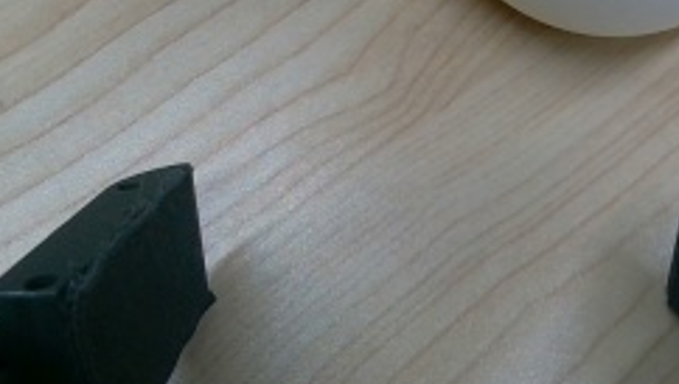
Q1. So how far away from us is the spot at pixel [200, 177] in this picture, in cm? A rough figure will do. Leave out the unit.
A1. 11

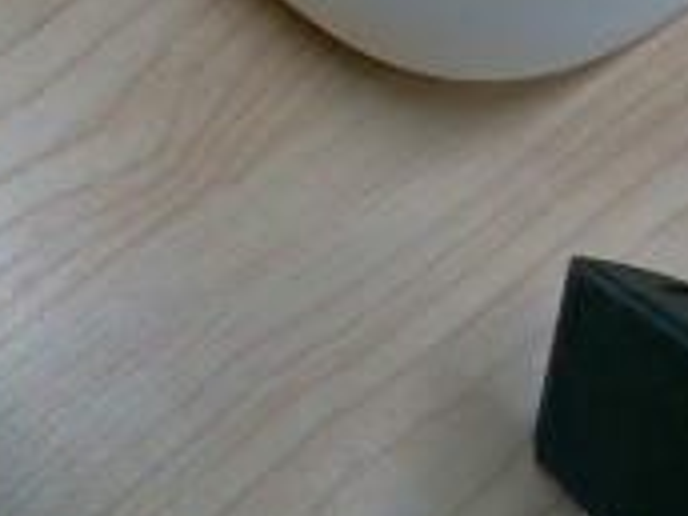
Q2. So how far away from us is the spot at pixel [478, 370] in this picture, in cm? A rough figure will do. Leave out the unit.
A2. 11

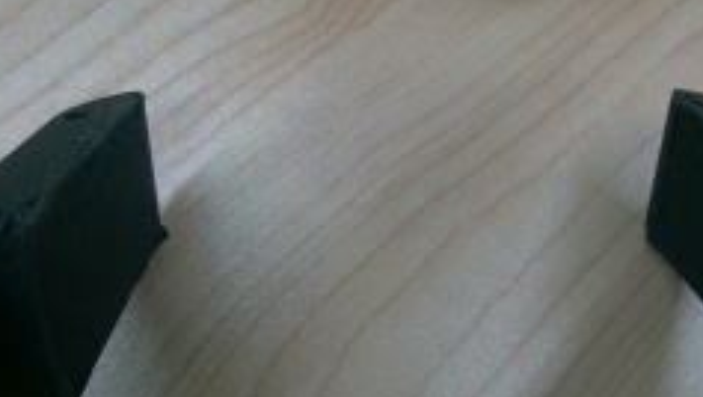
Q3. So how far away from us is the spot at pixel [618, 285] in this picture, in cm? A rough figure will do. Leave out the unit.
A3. 10

